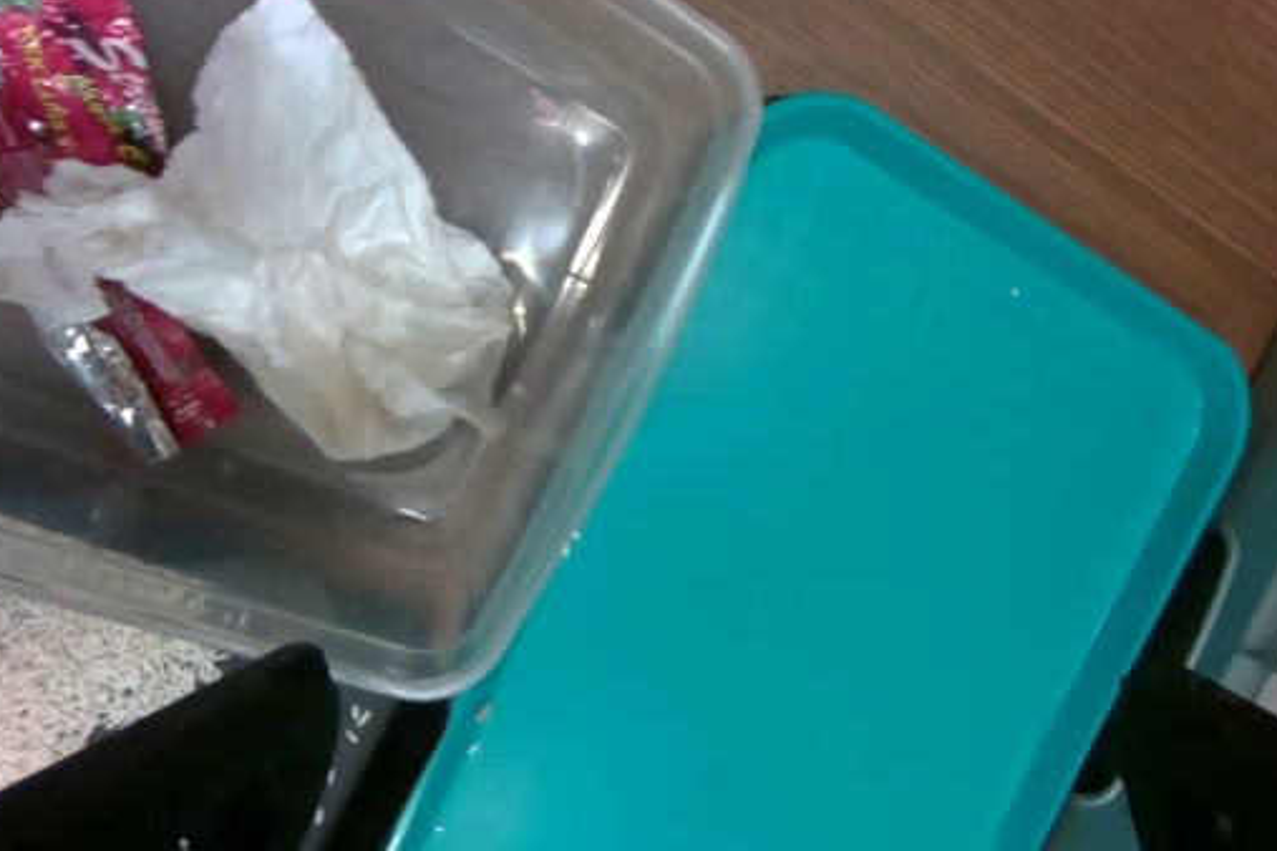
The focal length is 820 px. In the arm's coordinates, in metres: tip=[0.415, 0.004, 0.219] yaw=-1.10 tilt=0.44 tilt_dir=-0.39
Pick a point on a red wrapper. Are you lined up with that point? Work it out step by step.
Red wrapper: at (36, 79)
Spot straight below the gripper: (562, 444)
Offset right in the image ≈ -0.131 m
Offset up in the image ≈ 0.096 m
Image right, in the arm's axes = (cos(yaw), sin(yaw)) = (cos(-1.10), sin(-1.10)) = (0.454, -0.891)
Image up, in the arm's axes = (-sin(yaw), cos(yaw)) = (0.891, 0.454)
Move = offset right · image right + offset up · image up = -0.131 · (0.454, -0.891) + 0.096 · (0.891, 0.454) = (0.026, 0.160) m
New position = tip + move = (0.415, 0.004) + (0.026, 0.160) = (0.441, 0.164) m
Length of the move = √(0.026² + 0.160²) = 0.162 m
Lined up (within 0.02 m)? 0.162 ≥ 0.02, so no
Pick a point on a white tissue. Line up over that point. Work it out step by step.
White tissue: at (288, 245)
Spot straight below the gripper: (562, 444)
Offset right in the image ≈ -0.070 m
Offset up in the image ≈ 0.051 m
Image right, in the arm's axes = (cos(yaw), sin(yaw)) = (cos(-1.10), sin(-1.10)) = (0.454, -0.891)
Image up, in the arm's axes = (-sin(yaw), cos(yaw)) = (0.891, 0.454)
Move = offset right · image right + offset up · image up = -0.070 · (0.454, -0.891) + 0.051 · (0.891, 0.454) = (0.014, 0.086) m
New position = tip + move = (0.415, 0.004) + (0.014, 0.086) = (0.429, 0.090) m
Length of the move = √(0.014² + 0.086²) = 0.087 m
Lined up already (within 0.02 m)? 0.087 ≥ 0.02, so no
